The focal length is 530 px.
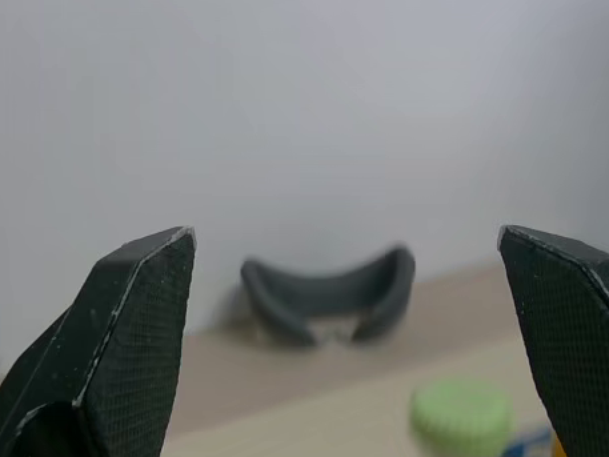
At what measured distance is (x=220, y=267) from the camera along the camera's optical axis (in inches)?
23.31

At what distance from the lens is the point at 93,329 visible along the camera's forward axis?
63 mm

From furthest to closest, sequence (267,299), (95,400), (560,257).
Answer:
(267,299) → (560,257) → (95,400)

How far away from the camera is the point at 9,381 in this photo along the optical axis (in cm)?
6.0

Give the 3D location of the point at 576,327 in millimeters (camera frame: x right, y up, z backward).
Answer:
(38, -14, -75)

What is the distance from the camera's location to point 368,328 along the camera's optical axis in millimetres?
528

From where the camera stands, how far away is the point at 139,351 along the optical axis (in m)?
0.071

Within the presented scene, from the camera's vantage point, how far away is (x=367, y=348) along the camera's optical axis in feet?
1.701

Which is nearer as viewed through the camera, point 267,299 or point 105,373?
point 105,373

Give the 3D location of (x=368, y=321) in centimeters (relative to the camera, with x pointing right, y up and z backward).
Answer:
(6.3, -9.2, -53.0)

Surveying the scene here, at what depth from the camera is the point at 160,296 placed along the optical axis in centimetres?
8.1

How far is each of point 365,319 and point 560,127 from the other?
488 mm

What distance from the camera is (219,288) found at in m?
0.594

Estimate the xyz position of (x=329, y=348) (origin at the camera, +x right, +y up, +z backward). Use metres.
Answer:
(0.025, -0.118, -0.526)

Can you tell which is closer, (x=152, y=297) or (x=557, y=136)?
(x=152, y=297)

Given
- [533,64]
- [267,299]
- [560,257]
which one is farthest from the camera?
[533,64]

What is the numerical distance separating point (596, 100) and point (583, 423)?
0.879m

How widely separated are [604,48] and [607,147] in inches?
6.09

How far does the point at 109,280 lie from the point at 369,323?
0.474 meters

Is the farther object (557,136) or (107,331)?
(557,136)

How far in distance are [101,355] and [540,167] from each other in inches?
32.81

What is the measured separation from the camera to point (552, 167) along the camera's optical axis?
31.58 inches
